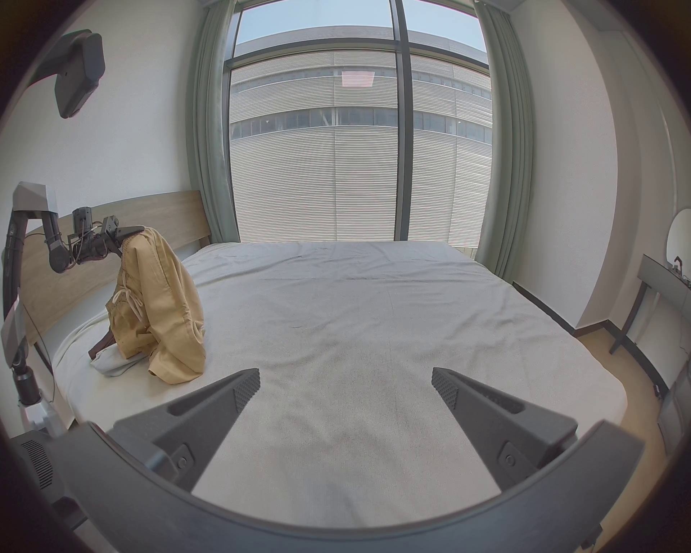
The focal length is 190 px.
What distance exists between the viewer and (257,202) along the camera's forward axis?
141.3 cm

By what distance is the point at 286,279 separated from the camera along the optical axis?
775 millimetres

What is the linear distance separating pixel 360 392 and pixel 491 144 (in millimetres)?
1888

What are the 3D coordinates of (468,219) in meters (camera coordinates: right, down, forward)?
(1.024, -0.472, 1.336)

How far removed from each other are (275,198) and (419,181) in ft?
3.733

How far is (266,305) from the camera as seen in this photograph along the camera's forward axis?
0.595m

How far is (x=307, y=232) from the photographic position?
1511mm

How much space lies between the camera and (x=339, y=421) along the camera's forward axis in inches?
10.57

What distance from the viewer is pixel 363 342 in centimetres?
44.1

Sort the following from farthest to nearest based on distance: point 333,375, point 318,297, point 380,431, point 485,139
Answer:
point 485,139
point 318,297
point 333,375
point 380,431

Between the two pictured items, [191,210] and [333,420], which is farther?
[191,210]

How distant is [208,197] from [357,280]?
1389mm

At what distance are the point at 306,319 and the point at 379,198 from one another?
1219 mm

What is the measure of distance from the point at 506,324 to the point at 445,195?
1.171 m

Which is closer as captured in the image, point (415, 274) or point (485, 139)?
point (415, 274)

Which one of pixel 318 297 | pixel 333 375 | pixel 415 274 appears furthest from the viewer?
pixel 415 274

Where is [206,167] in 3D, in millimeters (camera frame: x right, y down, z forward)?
(-1069, -841, 1109)

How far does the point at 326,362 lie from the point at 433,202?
1.400m

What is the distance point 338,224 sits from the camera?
1.489 meters

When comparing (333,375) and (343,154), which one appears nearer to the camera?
(333,375)

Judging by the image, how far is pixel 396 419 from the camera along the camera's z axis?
264mm

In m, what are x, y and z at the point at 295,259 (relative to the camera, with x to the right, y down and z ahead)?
(-0.271, -0.098, 1.004)

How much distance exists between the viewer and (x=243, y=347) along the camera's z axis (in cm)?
42.6
